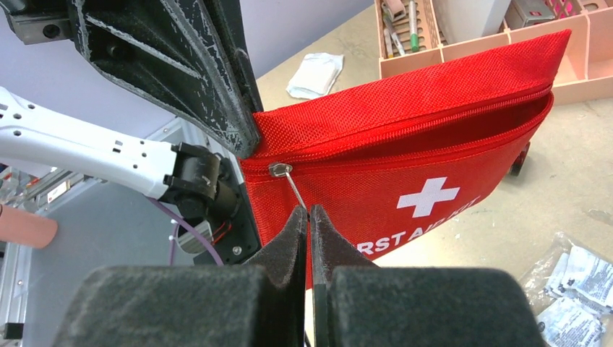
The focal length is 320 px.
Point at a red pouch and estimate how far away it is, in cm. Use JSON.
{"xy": [401, 147], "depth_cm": 15.5}
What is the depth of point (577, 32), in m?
0.38
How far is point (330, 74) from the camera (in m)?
0.58
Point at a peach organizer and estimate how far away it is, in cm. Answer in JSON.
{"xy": [584, 79], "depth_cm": 38.1}
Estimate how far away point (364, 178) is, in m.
0.15
